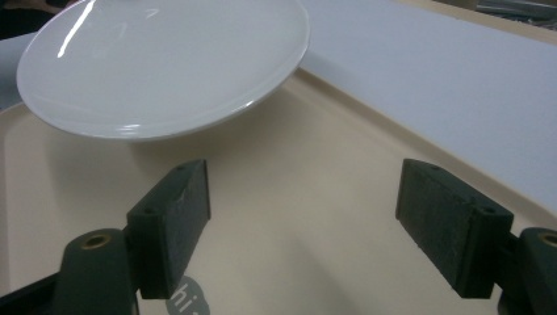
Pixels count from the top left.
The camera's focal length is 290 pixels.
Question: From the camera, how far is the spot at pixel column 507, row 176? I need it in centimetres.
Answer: The spot at pixel column 507, row 176 sits about 19.2 cm away.

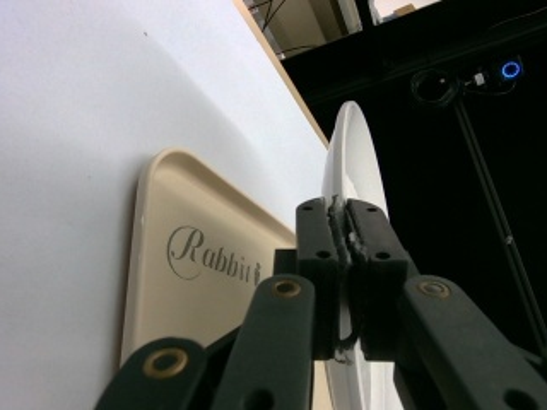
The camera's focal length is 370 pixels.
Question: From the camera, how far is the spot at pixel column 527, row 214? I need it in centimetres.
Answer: The spot at pixel column 527, row 214 sits about 94.2 cm away.

